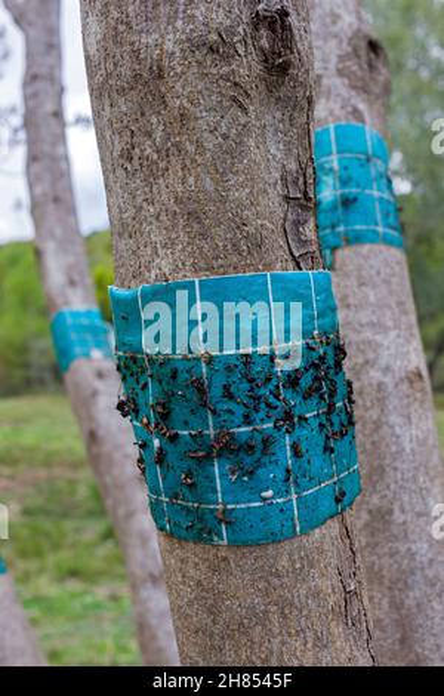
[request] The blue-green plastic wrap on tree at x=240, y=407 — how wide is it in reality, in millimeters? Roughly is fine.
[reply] Approximately 152 mm
